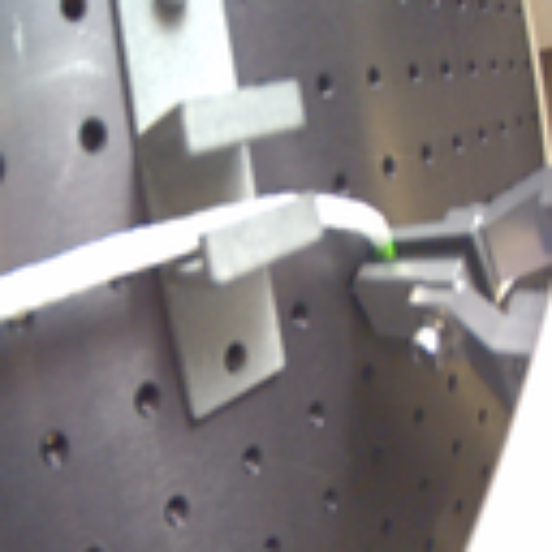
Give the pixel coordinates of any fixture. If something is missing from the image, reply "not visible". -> (217, 239)
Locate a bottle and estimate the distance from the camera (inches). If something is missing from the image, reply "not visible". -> not visible
